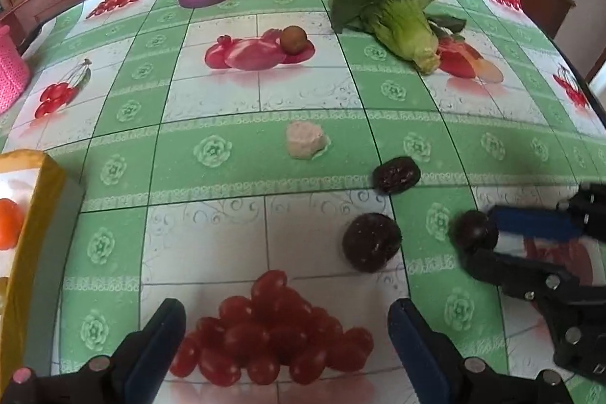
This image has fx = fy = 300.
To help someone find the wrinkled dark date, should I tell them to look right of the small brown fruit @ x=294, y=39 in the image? Yes
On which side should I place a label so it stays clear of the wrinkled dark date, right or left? Left
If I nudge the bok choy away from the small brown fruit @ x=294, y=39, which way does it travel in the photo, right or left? Right
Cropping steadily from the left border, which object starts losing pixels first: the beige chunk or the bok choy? The beige chunk
